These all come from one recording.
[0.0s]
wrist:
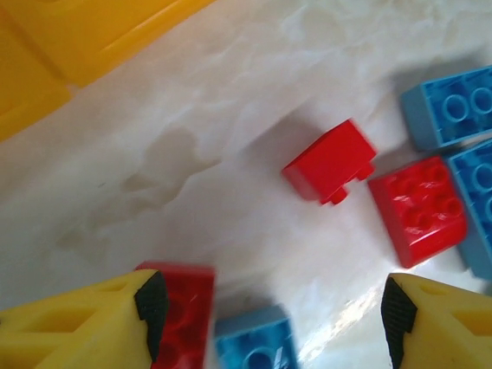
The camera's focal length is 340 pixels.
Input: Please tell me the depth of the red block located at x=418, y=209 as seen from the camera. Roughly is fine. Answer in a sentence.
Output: It's roughly 16 cm from the lens.
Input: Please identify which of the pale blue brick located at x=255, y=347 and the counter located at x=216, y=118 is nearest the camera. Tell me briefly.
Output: The pale blue brick, by the look of it.
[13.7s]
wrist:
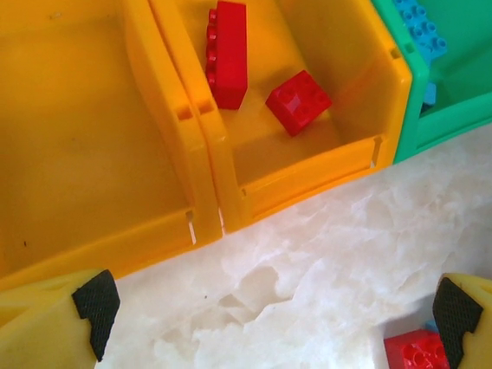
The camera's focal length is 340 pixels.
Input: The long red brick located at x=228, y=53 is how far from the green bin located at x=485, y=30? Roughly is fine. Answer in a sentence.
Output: I get 20 cm.
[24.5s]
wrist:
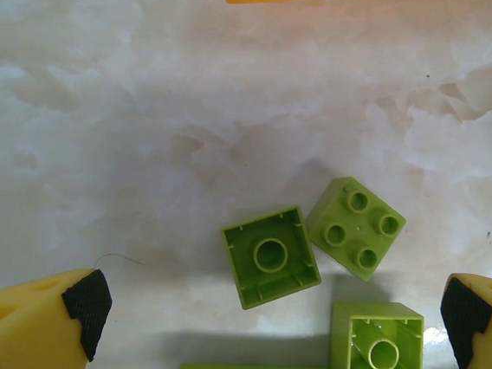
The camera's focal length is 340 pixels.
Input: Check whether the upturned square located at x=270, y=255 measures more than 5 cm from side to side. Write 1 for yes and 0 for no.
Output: 0
